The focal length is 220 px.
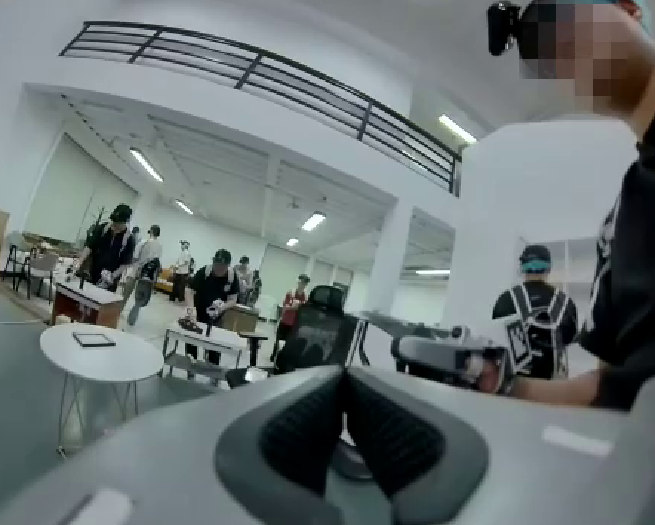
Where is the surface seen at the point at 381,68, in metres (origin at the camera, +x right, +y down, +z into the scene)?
(0.829, -3.073, 2.778)

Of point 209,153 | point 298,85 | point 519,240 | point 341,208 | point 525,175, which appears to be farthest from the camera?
point 341,208

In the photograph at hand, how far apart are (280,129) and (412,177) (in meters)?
1.60

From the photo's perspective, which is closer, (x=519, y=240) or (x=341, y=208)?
(x=519, y=240)

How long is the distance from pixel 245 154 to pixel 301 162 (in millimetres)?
1078

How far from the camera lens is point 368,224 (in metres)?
4.10

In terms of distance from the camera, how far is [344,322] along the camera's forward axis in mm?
1639

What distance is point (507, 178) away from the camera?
2.06 m

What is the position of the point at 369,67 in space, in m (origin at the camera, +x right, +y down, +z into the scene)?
(0.621, -3.006, 2.710)

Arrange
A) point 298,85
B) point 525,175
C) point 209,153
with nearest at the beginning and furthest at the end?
point 525,175 → point 298,85 → point 209,153

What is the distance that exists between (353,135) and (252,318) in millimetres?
3433

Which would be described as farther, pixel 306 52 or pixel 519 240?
pixel 306 52

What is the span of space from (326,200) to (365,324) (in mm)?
2544

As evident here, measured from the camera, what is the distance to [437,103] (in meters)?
3.33

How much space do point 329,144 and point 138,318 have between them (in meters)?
4.28

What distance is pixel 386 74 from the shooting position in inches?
110.07

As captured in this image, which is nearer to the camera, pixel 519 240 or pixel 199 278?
pixel 519 240

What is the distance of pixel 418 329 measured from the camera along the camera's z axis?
4.443ft

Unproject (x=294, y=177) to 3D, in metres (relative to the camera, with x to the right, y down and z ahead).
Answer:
(-0.486, -1.222, 3.059)

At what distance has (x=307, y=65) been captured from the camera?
2400 mm

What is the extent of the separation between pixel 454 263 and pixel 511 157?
150.5 cm

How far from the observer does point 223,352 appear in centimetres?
181.1

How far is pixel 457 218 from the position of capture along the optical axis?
2702mm
